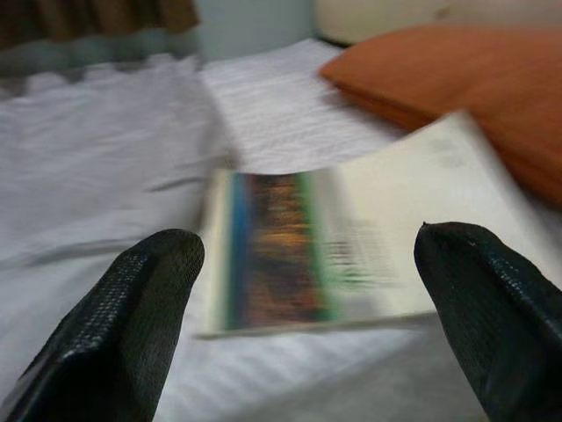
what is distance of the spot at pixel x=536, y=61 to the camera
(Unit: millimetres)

Depth: 322 mm.

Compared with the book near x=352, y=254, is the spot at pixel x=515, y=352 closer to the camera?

yes

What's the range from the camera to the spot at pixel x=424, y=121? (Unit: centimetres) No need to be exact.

Its depth is about 40 cm.

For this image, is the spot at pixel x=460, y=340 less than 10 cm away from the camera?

yes

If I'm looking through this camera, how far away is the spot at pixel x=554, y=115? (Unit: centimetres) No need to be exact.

Looks like 28 cm.

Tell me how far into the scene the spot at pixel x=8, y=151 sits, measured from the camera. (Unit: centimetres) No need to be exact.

It's about 55 cm away.

